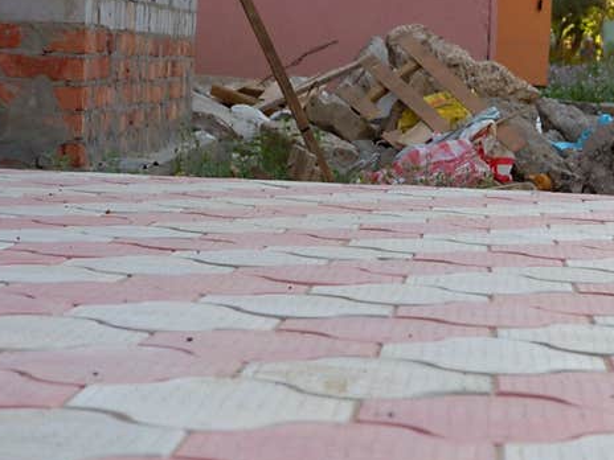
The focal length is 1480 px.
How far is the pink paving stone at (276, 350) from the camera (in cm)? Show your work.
Endpoints: (150, 345), (376, 346)
True size ≈ 38.7 cm
Apparent size = √((376 - 150)² + (346 - 345)²) = 226 px
Depth = focal length × true size / apparent size = 1480 × 38.7 / 226 = 253.4 cm
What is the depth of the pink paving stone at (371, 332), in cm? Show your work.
Endpoints: (278, 329), (486, 329)
True size ≈ 38.5 cm
Apparent size = 486 - 278 = 208 px
Depth = focal length × true size / apparent size = 1480 × 38.5 / 208 = 273.9 cm
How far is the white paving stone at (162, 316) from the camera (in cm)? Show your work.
Endpoints: (77, 316), (267, 317)
True size ≈ 35.4 cm
Apparent size = √((267 - 77)² + (317 - 316)²) = 190 px
Depth = focal length × true size / apparent size = 1480 × 35.4 / 190 = 275.7 cm
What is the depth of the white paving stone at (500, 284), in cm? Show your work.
Endpoints: (410, 282), (567, 282)
True size ≈ 36.1 cm
Apparent size = 567 - 410 = 157 px
Depth = focal length × true size / apparent size = 1480 × 36.1 / 157 = 340.3 cm
